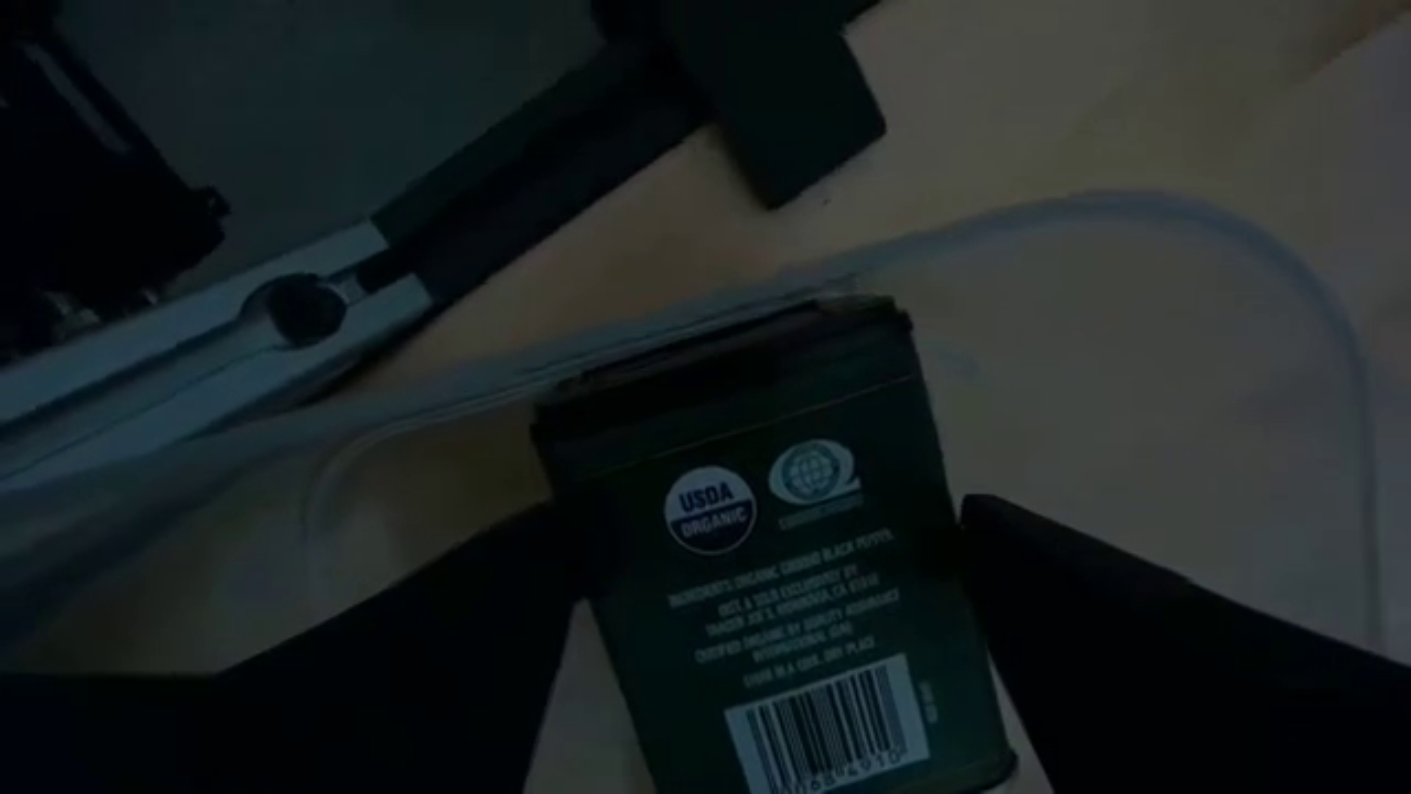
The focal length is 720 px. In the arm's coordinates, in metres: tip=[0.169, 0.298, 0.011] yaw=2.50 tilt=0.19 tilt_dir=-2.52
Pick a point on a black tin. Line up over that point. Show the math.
Black tin: at (770, 576)
Where the gripper would land: (781, 523)
Gap right in the picture ≈ -0.003 m
Gap up in the picture ≈ -0.004 m
Picture right, in the arm's axes = (cos(yaw), sin(yaw)) = (cos(2.50), sin(2.50)) = (-0.801, 0.598)
Picture up, in the arm's axes = (-sin(yaw), cos(yaw)) = (-0.598, -0.801)
Move = gap right * picture right + gap up * picture up = -0.003 * (-0.801, 0.598) + (-0.004) * (-0.598, -0.801) = (0.005, 0.001) m
Target = tip + move = (0.169, 0.298) + (0.005, 0.001) = (0.174, 0.299) m
Length of the move = sqrt(0.005^2 + 0.001^2) = 0.005 m
Already lined up (within 0.02 m)? 0.005 < 0.02, so yes
